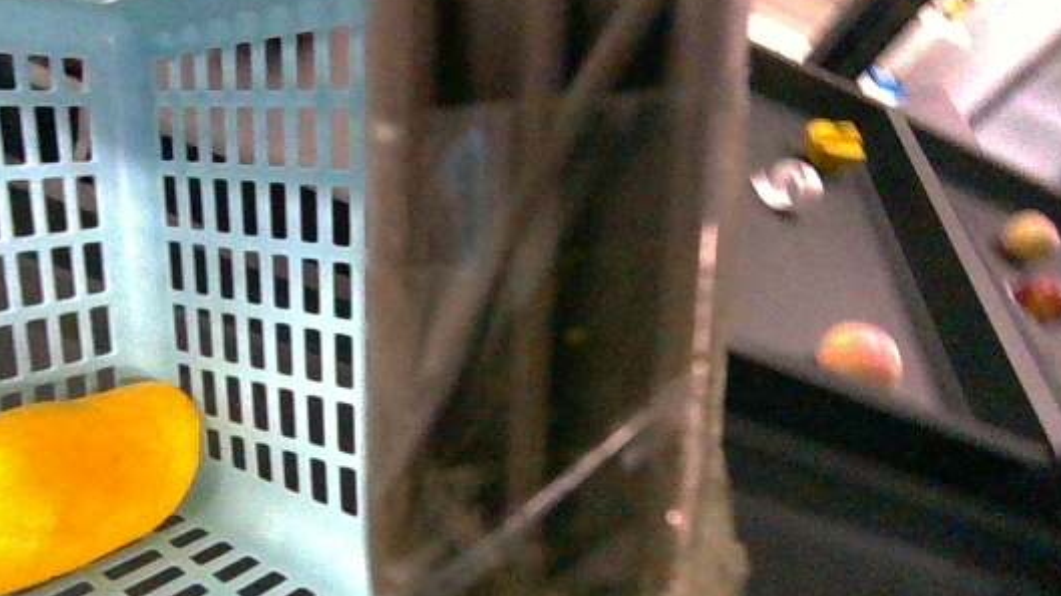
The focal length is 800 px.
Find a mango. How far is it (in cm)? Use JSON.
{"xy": [43, 488], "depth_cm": 28.0}
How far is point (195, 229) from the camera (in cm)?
33.1
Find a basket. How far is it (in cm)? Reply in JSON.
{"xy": [75, 57], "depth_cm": 30.5}
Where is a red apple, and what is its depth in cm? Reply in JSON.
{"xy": [859, 352], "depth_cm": 87.7}
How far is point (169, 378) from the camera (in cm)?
36.1
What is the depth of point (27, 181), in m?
0.317
